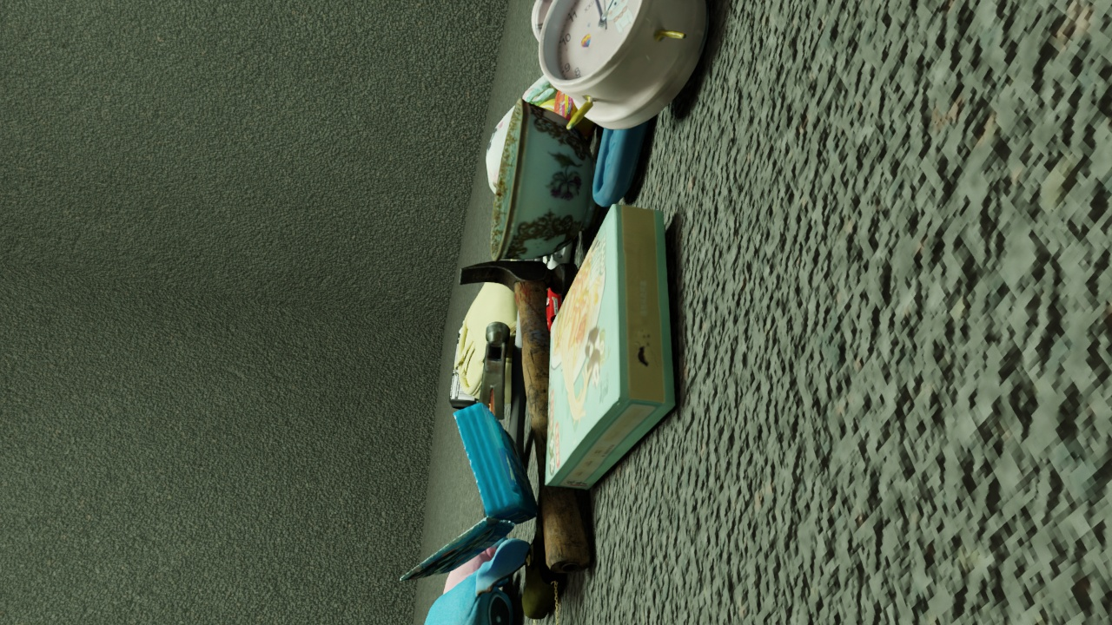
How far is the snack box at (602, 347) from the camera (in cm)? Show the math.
Edges: (614, 205), (605, 473)
Actual size ~ 19.6 cm
Size in pixels = sqrt((614 - 605)**2 + (473 - 205)**2) = 268 px
Focal length ~ 800 px
Distance = focal length * actual size / size in pixels = 800 * 19.6 / 268 = 58.5 cm
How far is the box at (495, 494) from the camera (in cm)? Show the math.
Edges: (479, 402), (422, 578)
Actual size ~ 17.2 cm
Size in pixels = sqrt((479 - 422)**2 + (578 - 402)**2) = 185 px
Distance = focal length * actual size / size in pixels = 800 * 17.2 / 185 = 74.4 cm
